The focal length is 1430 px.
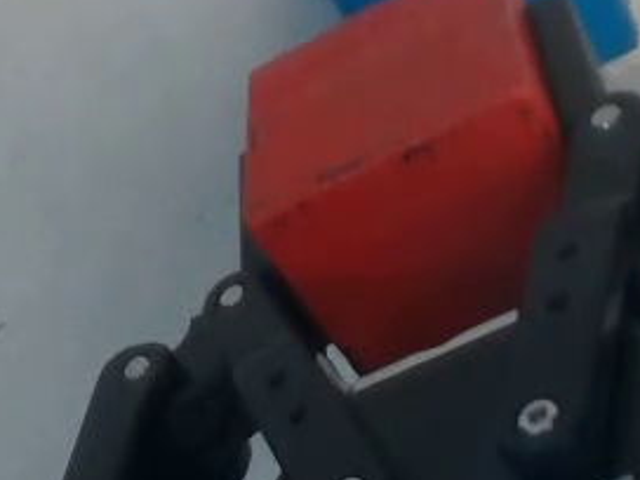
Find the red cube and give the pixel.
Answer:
(405, 180)

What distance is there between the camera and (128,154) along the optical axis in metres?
0.370

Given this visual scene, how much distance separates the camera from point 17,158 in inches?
14.63

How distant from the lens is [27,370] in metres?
0.412

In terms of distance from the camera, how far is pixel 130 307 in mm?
398

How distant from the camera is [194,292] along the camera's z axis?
1.296 ft

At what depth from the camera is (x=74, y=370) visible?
0.412 metres

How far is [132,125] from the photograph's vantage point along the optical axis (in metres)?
0.366
